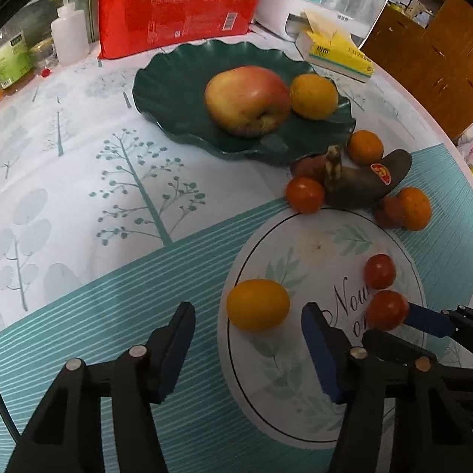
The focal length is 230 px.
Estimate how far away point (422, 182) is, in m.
0.24
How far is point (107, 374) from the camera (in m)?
0.06
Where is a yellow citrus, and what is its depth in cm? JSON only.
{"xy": [314, 96], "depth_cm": 17.9}
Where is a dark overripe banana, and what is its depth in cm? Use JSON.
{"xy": [366, 180], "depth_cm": 15.7}
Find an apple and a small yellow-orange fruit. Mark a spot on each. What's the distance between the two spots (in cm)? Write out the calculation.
Apple: pixel (246, 100), depth ≈ 13.5 cm
Small yellow-orange fruit: pixel (257, 304), depth ≈ 12.0 cm
Gap across the image ≈ 13.2 cm
Depth gap = 13.5 - 12.0 = 1.5 cm
Distance = sqrt(gap across the image^2 + depth gap^2) = sqrt(13.2^2 + 1.5^2) = 13.3 cm
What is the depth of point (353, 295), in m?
0.16
